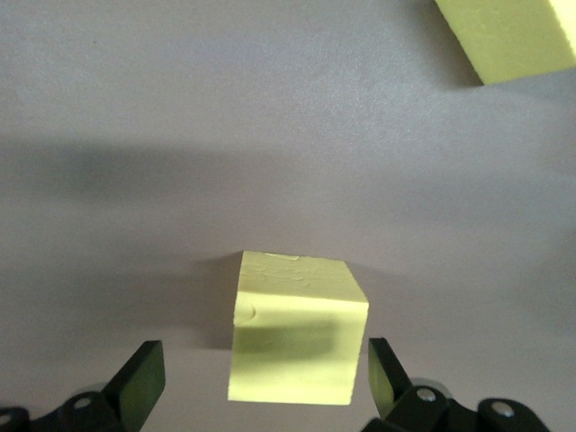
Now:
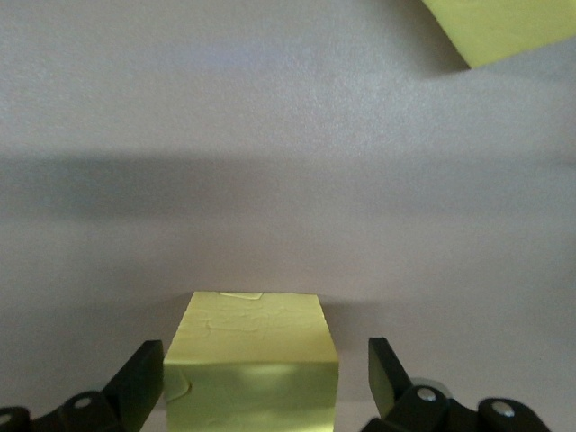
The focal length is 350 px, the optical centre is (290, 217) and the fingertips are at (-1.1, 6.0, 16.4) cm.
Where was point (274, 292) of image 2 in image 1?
[308, 256]
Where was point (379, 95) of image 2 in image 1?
[408, 101]
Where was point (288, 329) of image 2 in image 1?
[325, 281]
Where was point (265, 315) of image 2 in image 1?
[306, 271]
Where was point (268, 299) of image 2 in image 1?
[305, 260]
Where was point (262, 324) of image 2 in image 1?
[305, 276]
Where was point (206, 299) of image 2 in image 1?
[255, 256]
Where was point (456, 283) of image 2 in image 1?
[457, 261]
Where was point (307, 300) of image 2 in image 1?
[336, 263]
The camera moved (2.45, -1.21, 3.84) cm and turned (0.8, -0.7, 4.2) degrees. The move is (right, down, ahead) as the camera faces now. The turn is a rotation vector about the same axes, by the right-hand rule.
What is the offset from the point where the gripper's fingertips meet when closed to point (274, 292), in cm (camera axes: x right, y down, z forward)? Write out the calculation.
In image 1: (308, 256)
Lens distortion: small
With the camera's turn undone = (308, 256) rotated by (-0.8, 0.7, -4.2) degrees = (315, 259)
Disparity in x = 315 - 274 = 41 px
Pixels from centre = 315 - 290 = 25 px
Depth = (focal length * move right - pixels from centre * move ahead) / disparity = (350 * 2.45 - 25 * 3.84) / 41 = (857.5 - 96) / 41 = 761.5 / 41 = 18.6 cm
Right of the camera = (x - centre x) * depth / focal length = (274 - 290) * 18.6 / 350 = -0.9 cm
Down from the camera = (y - centre y) * depth / focal length = (292 - 217) * 18.6 / 350 = 4.0 cm
From the fingertips = (right, down, depth) - fingertips = (-0.9, 4.0, 18.6) - (-1.1, 6.0, 16.4) = (0.2, -2.0, 2.2) cm
Is that point where the fingertips would close? no
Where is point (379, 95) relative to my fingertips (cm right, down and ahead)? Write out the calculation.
In image 1: (408, 101)
Lens distortion: small
With the camera's turn undone = (408, 101) rotated by (-0.8, 0.7, -4.2) degrees = (404, 97)
Disparity in x = 404 - 379 = 25 px
Pixels from centre = 404 - 290 = 114 px
Depth = (focal length * move right - pixels from centre * move ahead) / disparity = (350 * 2.45 - 114 * 3.84) / 25 = (857.5 - 437.76) / 25 = 419.74 / 25 = 16.8 cm
Right of the camera = (x - centre x) * depth / focal length = (379 - 290) * 16.8 / 350 = 4.3 cm
Down from the camera = (y - centre y) * depth / focal length = (95 - 217) * 16.8 / 350 = -5.9 cm
From the fingertips = (right, down, depth) - fingertips = (4.3, -5.9, 16.8) - (-1.1, 6.0, 16.4) = (5.4, -11.9, 0.4) cm
Is that point where the fingertips would close? no
